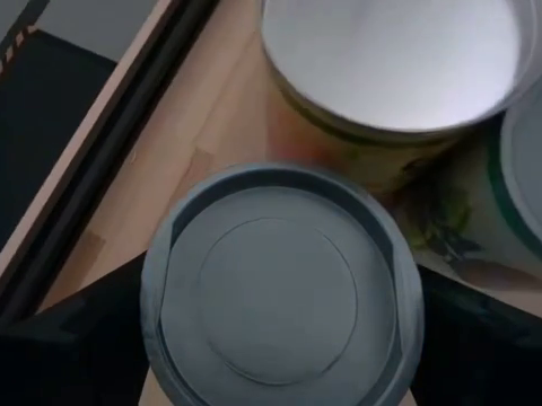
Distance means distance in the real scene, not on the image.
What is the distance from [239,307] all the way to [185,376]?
0.76 inches

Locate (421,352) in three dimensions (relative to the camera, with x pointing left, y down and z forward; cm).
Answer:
(-3.3, 3.3, 8.4)

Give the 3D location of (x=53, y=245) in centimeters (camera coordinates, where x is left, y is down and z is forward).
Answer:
(12.3, 2.4, 19.7)

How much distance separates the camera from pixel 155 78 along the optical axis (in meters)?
0.221

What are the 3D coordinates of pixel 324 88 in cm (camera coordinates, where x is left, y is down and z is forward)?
(-1.2, -2.5, 8.1)

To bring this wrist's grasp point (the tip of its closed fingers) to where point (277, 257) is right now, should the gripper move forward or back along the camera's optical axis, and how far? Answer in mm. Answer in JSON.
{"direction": "back", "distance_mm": 20}

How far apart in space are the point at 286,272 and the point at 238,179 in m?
0.026

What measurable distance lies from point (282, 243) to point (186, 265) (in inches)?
0.95

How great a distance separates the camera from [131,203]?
0.214 m

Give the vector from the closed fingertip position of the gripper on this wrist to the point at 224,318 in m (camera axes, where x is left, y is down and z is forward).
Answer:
(0.013, 0.007, -0.025)

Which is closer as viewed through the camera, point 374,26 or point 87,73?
point 374,26

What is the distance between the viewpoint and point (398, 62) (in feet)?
0.266

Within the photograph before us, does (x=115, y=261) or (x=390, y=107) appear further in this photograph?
(x=115, y=261)

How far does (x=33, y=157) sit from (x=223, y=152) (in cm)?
102.7

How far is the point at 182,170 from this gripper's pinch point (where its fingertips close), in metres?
0.128

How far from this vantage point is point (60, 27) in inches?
43.60

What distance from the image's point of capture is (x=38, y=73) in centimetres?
106.2

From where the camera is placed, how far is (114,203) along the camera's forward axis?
0.702 feet

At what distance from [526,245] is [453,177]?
0.084 feet

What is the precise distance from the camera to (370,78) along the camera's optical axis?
0.266 feet

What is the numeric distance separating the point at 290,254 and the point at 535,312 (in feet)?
0.450

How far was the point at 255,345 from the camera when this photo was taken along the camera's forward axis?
8.4cm

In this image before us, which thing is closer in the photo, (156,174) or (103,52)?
(156,174)

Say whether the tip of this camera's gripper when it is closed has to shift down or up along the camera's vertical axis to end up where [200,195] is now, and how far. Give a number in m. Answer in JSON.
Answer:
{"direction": "up", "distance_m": 0.022}

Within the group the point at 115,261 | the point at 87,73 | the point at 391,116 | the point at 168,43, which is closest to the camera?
the point at 391,116

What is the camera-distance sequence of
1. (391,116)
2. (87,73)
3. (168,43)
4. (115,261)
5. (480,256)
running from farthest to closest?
1. (87,73)
2. (168,43)
3. (115,261)
4. (480,256)
5. (391,116)

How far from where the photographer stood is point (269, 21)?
3.41 inches
